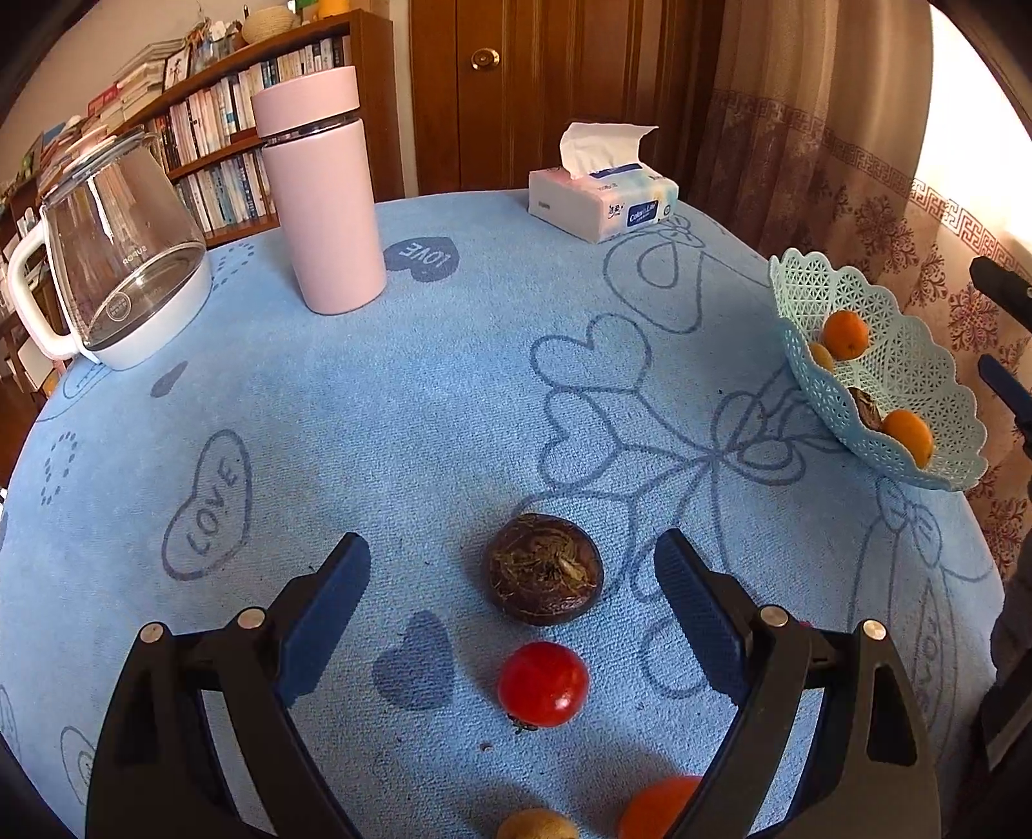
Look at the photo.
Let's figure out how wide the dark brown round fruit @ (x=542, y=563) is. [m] about 0.04 meters
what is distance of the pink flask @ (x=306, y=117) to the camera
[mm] about 141 millimeters
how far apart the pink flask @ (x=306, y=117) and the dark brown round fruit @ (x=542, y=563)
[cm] about 24 centimeters
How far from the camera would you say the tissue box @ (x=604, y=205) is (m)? about 0.28 meters
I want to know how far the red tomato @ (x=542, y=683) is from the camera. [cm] about 10 centimeters
